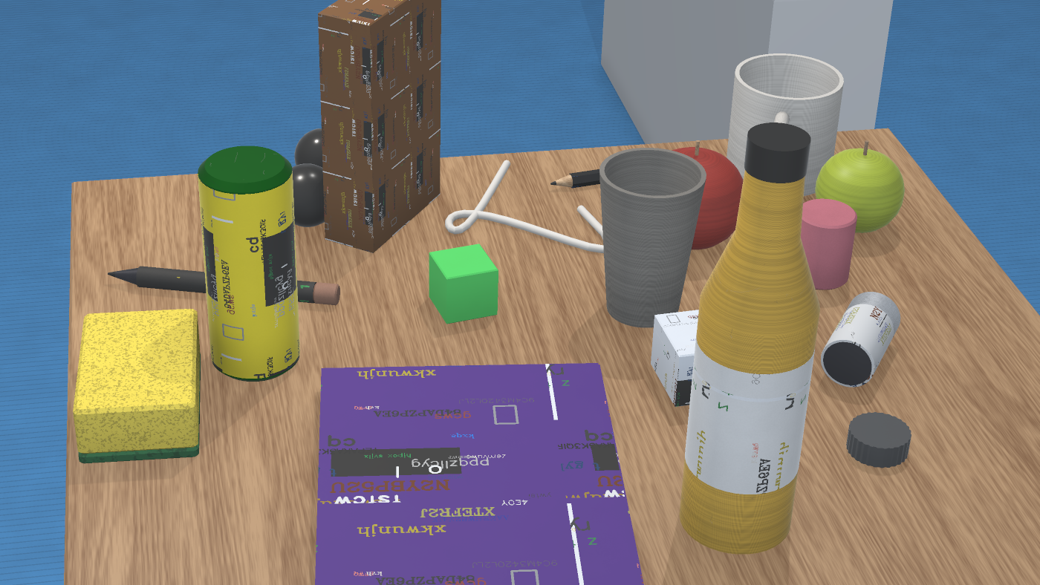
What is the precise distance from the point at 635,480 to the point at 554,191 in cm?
33.4

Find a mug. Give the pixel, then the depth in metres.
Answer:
(793, 111), 1.261 metres

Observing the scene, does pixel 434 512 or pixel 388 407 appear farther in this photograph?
pixel 388 407

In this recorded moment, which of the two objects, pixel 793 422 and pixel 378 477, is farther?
pixel 378 477

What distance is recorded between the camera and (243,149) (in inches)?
41.22

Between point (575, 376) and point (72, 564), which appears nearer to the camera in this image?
point (72, 564)

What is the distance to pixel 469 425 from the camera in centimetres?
103.1

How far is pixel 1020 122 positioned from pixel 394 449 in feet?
7.379

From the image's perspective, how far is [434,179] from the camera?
1.269 m

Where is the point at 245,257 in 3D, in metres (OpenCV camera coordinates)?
(-0.155, -0.020, 1.034)

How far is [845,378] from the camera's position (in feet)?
3.591

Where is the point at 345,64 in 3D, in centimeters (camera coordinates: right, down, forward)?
(-11.0, -14.4, 115.0)

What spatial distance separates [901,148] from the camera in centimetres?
136.6

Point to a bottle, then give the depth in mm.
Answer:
(753,359), 897 mm

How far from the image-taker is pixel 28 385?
7.592 ft

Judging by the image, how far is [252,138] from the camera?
2.909 m

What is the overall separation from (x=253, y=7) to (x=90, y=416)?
8.010 feet

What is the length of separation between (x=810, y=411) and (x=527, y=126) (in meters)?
1.935

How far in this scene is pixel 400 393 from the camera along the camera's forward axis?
1056mm
